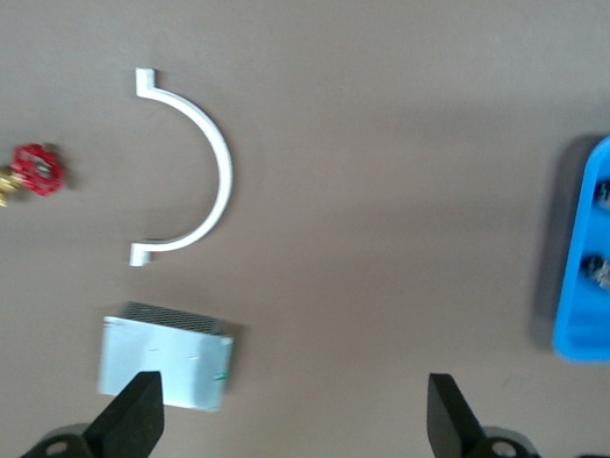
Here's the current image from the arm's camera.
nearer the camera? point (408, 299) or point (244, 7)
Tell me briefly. Going with point (244, 7).
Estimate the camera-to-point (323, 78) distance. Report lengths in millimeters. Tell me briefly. It's about 443 millimeters away.
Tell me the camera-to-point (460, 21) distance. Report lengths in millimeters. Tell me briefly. The depth is 429 millimeters.
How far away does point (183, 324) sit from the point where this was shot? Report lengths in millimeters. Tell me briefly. Around 494 millimeters.
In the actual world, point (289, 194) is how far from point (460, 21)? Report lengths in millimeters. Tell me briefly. approx 241 millimeters
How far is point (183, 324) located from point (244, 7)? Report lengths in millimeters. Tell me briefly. Just about 329 millimeters.
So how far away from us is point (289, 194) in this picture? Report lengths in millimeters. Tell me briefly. 478 millimeters or so.
